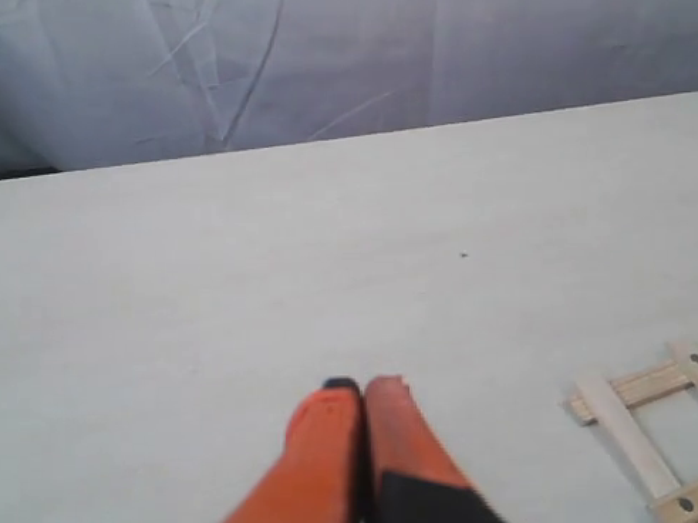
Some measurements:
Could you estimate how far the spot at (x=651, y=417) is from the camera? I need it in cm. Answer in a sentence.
Along the camera's viewing axis, the spot at (x=651, y=417) is 42.4 centimetres out.

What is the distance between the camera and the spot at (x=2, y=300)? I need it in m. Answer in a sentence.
The camera sees the spot at (x=2, y=300) at a depth of 0.495 metres.

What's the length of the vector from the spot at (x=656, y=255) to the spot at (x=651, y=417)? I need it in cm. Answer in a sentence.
Going straight from the spot at (x=656, y=255) to the spot at (x=651, y=417) covers 16.4 centimetres.

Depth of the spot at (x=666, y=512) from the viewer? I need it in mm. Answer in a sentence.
Looking through the camera, the spot at (x=666, y=512) is about 364 millimetres away.

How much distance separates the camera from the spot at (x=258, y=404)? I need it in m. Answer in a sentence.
The spot at (x=258, y=404) has a depth from the camera of 0.430 metres.

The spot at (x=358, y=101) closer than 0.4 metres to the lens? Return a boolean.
False

